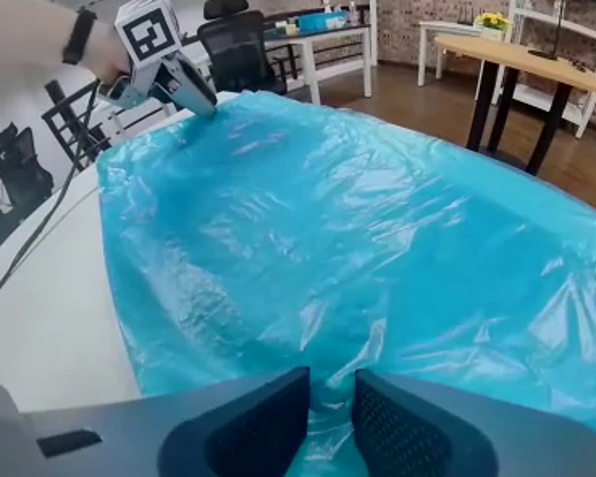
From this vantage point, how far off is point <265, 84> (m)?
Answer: It's about 1.727m away.
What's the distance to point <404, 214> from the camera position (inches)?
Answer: Close to 5.6in.
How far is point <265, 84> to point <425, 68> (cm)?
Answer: I'd say 262.1cm.
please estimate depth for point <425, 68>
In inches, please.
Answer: I'd estimate 110.2in.
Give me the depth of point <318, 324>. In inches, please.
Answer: Roughly 4.8in.
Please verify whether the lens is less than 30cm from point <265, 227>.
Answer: Yes
